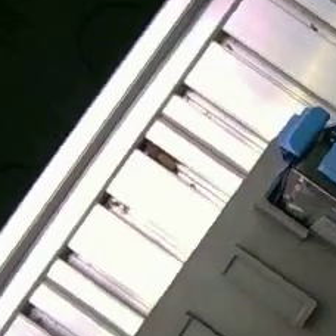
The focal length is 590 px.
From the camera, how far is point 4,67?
1.295 meters

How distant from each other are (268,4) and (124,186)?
5.49 inches

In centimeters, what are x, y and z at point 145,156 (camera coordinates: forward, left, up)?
(35.9, 1.2, 0.6)

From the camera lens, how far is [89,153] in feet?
1.213

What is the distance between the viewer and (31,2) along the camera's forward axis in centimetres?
130.0

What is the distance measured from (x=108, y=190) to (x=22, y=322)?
0.303 ft

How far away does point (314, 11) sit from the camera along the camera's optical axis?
355mm

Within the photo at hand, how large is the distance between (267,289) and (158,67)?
0.152 metres

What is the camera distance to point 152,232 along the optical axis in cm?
35.5

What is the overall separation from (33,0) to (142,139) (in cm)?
102.0

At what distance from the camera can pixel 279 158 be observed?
33.6 centimetres

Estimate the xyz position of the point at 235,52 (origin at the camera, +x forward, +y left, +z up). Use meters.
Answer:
(0.365, -0.042, 0.070)

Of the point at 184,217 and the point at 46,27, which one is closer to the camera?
the point at 184,217

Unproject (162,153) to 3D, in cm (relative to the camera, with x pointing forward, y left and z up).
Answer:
(36.3, 0.2, 0.8)

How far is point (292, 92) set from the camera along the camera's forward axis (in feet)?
1.154

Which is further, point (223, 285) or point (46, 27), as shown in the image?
point (46, 27)

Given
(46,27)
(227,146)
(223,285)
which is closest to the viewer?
(223,285)

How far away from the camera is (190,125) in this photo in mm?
358

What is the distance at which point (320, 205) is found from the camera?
21.4cm

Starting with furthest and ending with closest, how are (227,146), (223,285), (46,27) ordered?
1. (46,27)
2. (227,146)
3. (223,285)

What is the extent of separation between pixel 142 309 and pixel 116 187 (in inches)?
2.91

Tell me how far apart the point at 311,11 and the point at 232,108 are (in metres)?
0.076

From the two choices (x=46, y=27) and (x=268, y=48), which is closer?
(x=268, y=48)
